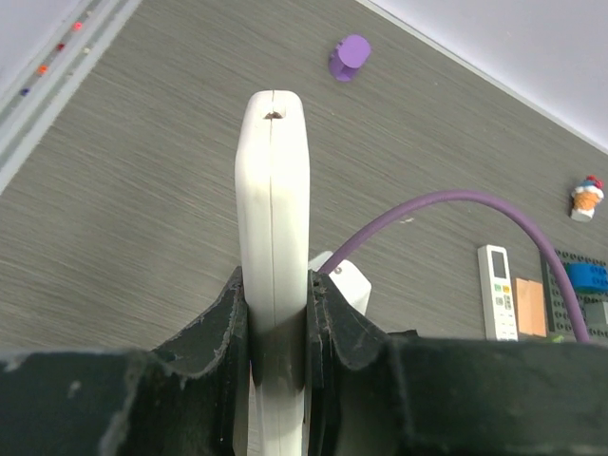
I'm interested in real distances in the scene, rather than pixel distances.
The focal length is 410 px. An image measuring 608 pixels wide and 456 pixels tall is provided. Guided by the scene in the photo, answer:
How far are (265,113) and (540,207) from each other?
67.7 cm

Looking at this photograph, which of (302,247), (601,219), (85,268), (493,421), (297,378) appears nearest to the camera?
(493,421)

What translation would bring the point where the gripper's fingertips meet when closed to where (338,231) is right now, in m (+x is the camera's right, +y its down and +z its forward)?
(0.050, -0.015, 0.360)

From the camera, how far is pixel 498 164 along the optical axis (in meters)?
0.656

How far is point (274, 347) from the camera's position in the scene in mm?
112

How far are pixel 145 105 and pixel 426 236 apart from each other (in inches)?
15.33

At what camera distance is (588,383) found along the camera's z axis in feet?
0.111

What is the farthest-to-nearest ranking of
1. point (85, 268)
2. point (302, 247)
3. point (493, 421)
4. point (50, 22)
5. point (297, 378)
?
point (50, 22) → point (85, 268) → point (297, 378) → point (302, 247) → point (493, 421)

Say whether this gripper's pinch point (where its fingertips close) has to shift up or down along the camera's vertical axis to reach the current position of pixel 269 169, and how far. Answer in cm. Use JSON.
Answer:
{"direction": "up", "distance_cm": 3.1}

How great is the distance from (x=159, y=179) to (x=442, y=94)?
465 millimetres

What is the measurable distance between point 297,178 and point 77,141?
421 mm

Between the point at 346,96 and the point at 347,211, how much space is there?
0.176m

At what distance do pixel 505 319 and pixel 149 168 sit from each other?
18.84 inches

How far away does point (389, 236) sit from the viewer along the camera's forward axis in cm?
53.6

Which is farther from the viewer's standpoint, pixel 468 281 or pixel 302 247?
pixel 468 281

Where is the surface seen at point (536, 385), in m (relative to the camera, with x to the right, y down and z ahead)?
(0.019, 0.013, 0.033)

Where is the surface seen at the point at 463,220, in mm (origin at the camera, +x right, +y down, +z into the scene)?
(226, -10, 590)

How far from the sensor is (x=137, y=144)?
17.64 inches

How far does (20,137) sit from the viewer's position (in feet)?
1.352

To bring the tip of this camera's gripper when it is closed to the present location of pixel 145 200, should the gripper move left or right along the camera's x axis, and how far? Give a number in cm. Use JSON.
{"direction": "left", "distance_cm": 16.2}

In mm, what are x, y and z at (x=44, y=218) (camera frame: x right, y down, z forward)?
(-254, -10, 390)

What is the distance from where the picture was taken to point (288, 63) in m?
0.563

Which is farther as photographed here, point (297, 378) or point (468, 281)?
point (468, 281)

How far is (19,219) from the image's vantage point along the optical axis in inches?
15.05

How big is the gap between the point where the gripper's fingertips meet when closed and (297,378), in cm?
3.9

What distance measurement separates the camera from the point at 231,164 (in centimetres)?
48.3

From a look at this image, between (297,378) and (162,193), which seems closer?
(297,378)
